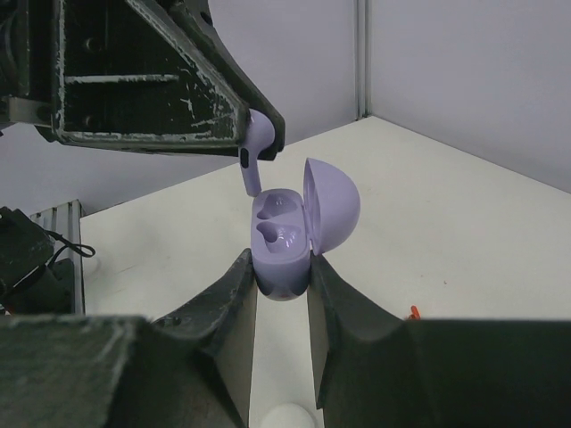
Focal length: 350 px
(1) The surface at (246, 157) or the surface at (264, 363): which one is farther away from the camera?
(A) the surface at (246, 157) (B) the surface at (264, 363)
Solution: (B)
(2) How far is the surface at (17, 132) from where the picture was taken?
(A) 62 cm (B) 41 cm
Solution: (A)
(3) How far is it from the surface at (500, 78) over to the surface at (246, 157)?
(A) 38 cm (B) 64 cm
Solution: (B)
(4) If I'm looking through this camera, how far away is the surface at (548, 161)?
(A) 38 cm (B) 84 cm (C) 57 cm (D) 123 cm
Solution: (C)
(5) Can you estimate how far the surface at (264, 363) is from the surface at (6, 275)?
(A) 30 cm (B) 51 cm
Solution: (A)
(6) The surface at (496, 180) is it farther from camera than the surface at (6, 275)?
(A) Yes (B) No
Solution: (A)
